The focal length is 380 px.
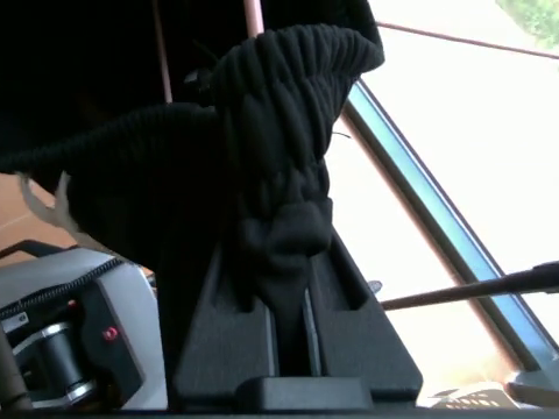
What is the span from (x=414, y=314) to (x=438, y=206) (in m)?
0.35

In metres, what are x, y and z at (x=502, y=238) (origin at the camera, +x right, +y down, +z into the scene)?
(0.705, 0.090, 1.255)

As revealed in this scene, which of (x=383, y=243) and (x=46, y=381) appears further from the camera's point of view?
(x=383, y=243)

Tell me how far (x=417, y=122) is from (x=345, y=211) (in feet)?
1.40

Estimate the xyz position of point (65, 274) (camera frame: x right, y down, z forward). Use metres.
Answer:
(-0.535, 0.162, 0.891)

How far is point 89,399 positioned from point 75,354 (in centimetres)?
11.4

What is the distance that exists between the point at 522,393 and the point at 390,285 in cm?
46.8

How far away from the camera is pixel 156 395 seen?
88.2 cm

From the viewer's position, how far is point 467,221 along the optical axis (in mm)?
1269

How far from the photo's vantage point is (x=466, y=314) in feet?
3.92

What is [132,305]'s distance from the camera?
0.94m

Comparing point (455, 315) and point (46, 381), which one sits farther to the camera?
point (455, 315)

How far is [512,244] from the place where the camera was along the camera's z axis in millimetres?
1245

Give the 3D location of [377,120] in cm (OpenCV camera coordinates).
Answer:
(32.4, -29.8, 128.1)

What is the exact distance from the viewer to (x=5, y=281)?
2.795ft

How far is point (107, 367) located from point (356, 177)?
0.89 meters

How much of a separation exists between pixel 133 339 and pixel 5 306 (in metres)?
0.31

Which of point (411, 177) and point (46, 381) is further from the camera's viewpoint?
point (411, 177)

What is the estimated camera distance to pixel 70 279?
2.919 ft

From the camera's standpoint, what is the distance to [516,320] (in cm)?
119.2

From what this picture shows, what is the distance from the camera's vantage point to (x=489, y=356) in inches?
46.36
